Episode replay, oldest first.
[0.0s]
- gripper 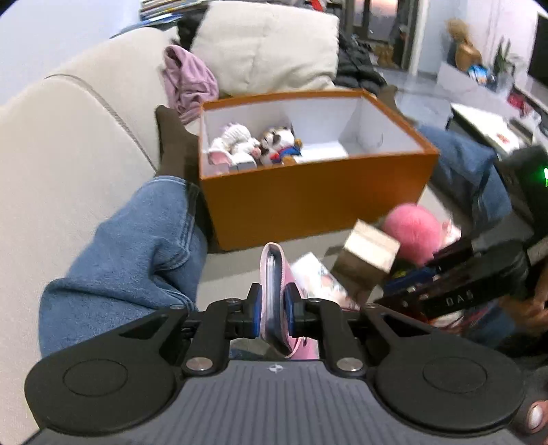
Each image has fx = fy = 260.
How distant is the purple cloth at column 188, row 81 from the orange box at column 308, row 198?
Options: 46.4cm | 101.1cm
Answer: 46.4cm
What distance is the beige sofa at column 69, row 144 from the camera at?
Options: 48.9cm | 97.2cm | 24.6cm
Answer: 24.6cm
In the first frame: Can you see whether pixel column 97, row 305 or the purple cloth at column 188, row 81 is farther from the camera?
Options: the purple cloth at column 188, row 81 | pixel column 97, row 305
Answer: the purple cloth at column 188, row 81
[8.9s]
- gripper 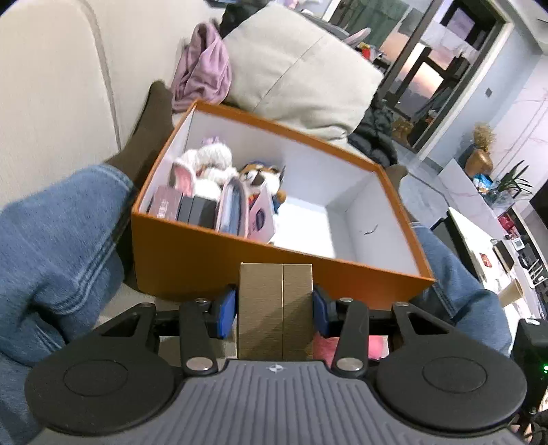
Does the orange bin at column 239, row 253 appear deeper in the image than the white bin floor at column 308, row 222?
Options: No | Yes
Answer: No
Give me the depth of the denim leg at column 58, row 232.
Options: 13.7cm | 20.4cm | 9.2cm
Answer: 13.7cm
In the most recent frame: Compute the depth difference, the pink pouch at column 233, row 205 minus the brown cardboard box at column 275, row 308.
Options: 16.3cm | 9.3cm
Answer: 9.3cm
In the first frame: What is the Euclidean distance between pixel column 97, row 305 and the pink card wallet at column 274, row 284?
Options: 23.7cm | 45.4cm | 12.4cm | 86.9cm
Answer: 12.4cm
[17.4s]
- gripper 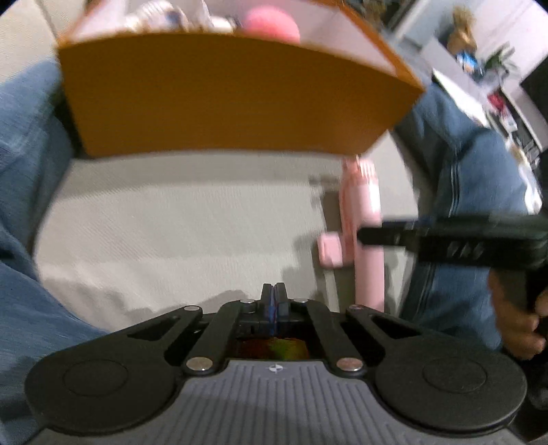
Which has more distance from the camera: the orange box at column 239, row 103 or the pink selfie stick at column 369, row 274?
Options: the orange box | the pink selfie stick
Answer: the pink selfie stick
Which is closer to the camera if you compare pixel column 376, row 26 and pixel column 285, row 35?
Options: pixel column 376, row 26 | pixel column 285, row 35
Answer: pixel column 285, row 35
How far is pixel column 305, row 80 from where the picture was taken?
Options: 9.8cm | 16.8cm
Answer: 16.8cm
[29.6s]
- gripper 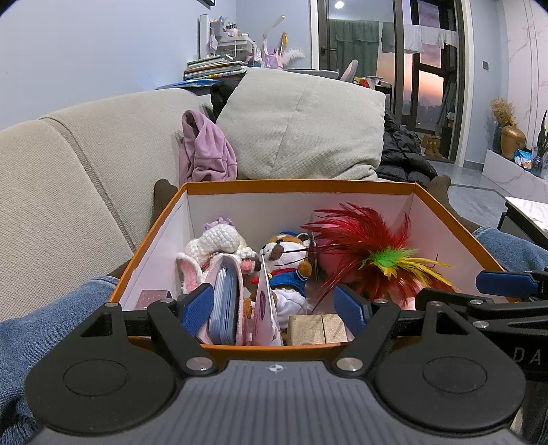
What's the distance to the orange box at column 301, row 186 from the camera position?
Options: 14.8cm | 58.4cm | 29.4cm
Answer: 29.4cm
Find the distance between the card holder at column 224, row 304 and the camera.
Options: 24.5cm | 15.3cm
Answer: 15.3cm
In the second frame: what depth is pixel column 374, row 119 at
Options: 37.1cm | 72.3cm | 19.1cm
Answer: 72.3cm
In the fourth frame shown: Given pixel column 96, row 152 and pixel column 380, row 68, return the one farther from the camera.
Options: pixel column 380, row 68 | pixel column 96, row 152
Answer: pixel column 380, row 68
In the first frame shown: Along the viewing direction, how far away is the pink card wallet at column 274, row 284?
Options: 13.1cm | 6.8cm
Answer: 13.1cm
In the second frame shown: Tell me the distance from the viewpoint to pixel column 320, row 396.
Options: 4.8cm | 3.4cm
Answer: 4.8cm
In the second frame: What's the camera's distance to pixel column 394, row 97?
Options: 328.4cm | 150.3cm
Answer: 328.4cm
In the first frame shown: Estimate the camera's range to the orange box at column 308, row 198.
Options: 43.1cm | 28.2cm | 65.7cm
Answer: 28.2cm
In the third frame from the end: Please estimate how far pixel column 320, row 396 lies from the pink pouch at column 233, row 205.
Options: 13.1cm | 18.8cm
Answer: 18.8cm
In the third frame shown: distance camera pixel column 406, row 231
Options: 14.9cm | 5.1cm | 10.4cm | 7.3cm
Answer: 14.9cm
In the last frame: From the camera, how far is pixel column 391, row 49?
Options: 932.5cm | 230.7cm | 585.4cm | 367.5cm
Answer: 230.7cm
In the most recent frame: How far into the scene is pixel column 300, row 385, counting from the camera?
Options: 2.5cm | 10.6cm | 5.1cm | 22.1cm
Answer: 5.1cm
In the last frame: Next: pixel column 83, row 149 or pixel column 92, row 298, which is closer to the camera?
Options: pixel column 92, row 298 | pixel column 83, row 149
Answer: pixel column 92, row 298
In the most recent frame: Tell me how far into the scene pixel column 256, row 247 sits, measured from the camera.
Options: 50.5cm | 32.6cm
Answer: 32.6cm
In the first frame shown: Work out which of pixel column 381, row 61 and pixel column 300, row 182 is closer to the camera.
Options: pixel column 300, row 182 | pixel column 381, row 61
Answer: pixel column 300, row 182
